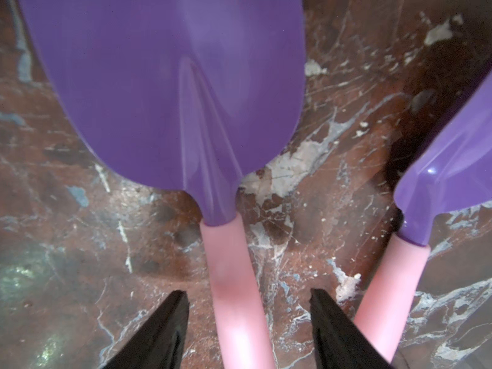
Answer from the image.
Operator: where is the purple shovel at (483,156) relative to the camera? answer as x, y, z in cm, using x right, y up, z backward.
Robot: [10.5, 1.1, -9.2]
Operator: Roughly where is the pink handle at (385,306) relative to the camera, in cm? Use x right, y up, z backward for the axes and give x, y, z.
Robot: [7.7, -6.4, -11.5]
